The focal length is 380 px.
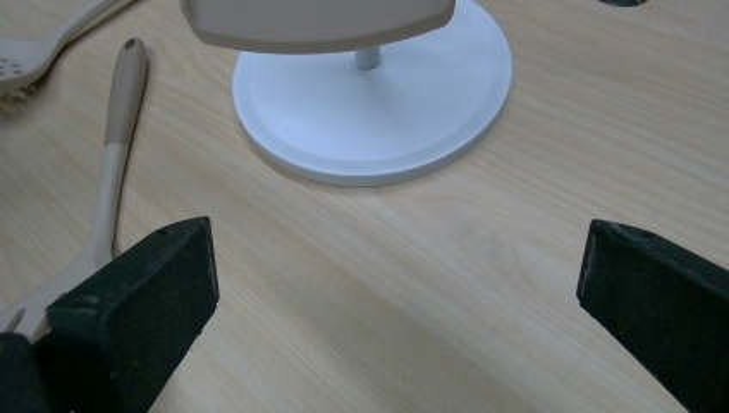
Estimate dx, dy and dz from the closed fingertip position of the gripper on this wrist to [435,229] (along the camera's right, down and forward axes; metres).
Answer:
(0.034, 0.008, 0.110)

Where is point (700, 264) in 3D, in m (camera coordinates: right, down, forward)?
(0.062, 0.011, 0.069)

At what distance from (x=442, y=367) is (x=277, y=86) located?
0.219m

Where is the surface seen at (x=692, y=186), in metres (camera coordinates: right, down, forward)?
(0.195, -0.011, 0.221)

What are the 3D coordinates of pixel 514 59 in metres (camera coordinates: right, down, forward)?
(0.115, -0.111, 0.283)

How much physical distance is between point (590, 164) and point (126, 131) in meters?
0.323

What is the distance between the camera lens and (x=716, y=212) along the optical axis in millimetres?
212

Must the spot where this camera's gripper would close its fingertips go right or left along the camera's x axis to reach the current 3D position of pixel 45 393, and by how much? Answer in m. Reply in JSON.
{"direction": "left", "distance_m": 0.052}

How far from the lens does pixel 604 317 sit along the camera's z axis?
0.085 metres

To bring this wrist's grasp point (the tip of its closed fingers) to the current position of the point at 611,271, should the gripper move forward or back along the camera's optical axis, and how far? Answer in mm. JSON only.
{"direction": "back", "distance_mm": 30}

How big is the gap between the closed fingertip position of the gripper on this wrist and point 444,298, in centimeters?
10.6

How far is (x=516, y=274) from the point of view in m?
0.205

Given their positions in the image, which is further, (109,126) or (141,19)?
(141,19)

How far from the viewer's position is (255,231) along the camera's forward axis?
23.3cm

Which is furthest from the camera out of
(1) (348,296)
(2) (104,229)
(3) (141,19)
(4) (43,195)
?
(3) (141,19)

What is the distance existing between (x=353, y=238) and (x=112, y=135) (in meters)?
0.196

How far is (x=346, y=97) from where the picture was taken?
0.873 ft

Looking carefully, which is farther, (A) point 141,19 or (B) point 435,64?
(A) point 141,19

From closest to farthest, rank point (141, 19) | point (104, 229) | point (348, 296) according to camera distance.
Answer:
point (348, 296) → point (104, 229) → point (141, 19)

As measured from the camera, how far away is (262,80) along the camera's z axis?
0.283 metres

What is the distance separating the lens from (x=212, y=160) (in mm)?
263

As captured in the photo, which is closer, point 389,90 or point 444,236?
point 444,236

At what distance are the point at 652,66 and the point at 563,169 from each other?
11.9cm

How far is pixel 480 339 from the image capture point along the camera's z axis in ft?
0.627

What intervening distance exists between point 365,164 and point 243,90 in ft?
0.386

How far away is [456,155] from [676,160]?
13.5cm

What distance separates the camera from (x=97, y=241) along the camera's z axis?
0.763 ft
